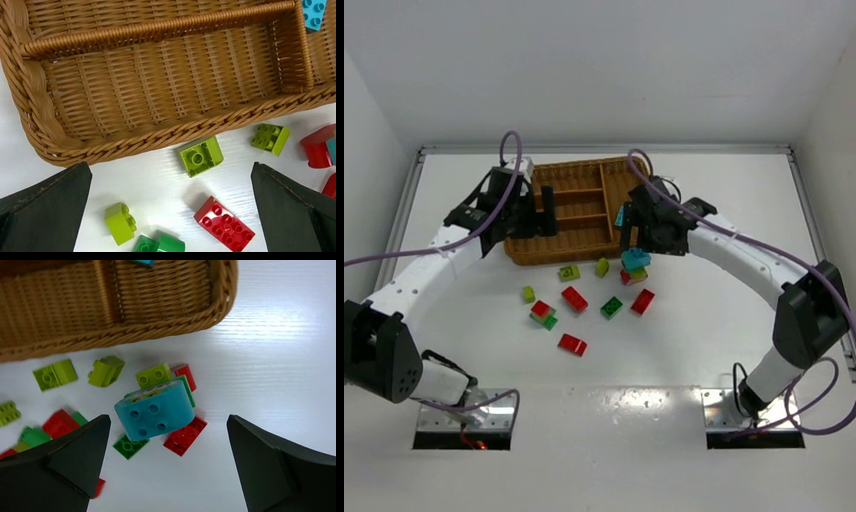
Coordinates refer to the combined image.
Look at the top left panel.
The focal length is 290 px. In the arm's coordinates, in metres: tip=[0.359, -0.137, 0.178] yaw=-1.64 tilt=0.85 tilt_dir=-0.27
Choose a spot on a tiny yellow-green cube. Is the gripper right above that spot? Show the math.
Tiny yellow-green cube: at (121, 223)
Where the gripper would land: (147, 148)
Error right in the picture ≈ -0.024 m
Error up in the picture ≈ -0.080 m
Picture right, in the arm's axes = (cos(yaw), sin(yaw)) = (cos(-1.64), sin(-1.64)) = (-0.069, -0.998)
Picture up, in the arm's axes = (-sin(yaw), cos(yaw)) = (0.998, -0.069)
Move = error right × picture right + error up × picture up = -0.024 × (-0.069, -0.998) + (-0.080) × (0.998, -0.069) = (-0.078, 0.029) m
Goal = tip + move = (0.359, -0.137) + (-0.078, 0.029) = (0.281, -0.108) m
Length of the move = √((-0.078)² + 0.029²) = 0.083 m
Lined up (within 0.02 m)? 0.083 ≥ 0.02, so no
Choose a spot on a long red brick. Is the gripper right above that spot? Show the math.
Long red brick: at (224, 224)
Where the gripper would land: (147, 148)
Error right in the picture ≈ 0.084 m
Error up in the picture ≈ -0.086 m
Picture right, in the arm's axes = (cos(yaw), sin(yaw)) = (cos(-1.64), sin(-1.64)) = (-0.069, -0.998)
Picture up, in the arm's axes = (-sin(yaw), cos(yaw)) = (0.998, -0.069)
Move = error right × picture right + error up × picture up = 0.084 × (-0.069, -0.998) + (-0.086) × (0.998, -0.069) = (-0.092, -0.078) m
Goal = tip + move = (0.359, -0.137) + (-0.092, -0.078) = (0.267, -0.215) m
Length of the move = √((-0.092)² + (-0.078)²) = 0.121 m
Lined up (within 0.02 m)? 0.121 ≥ 0.02, so no
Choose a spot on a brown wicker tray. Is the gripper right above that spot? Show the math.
Brown wicker tray: at (165, 131)
Where the gripper would land: (147, 148)
Error right in the picture ≈ 0.016 m
Error up in the picture ≈ 0.015 m
Picture right, in the arm's axes = (cos(yaw), sin(yaw)) = (cos(-1.64), sin(-1.64)) = (-0.069, -0.998)
Picture up, in the arm's axes = (-sin(yaw), cos(yaw)) = (0.998, -0.069)
Move = error right × picture right + error up × picture up = 0.016 × (-0.069, -0.998) + 0.015 × (0.998, -0.069) = (0.014, -0.017) m
Goal = tip + move = (0.359, -0.137) + (0.014, -0.017) = (0.373, -0.154) m
Length of the move = √(0.014² + (-0.017)²) = 0.022 m
Lined up (within 0.02 m)? 0.022 ≥ 0.02, so no
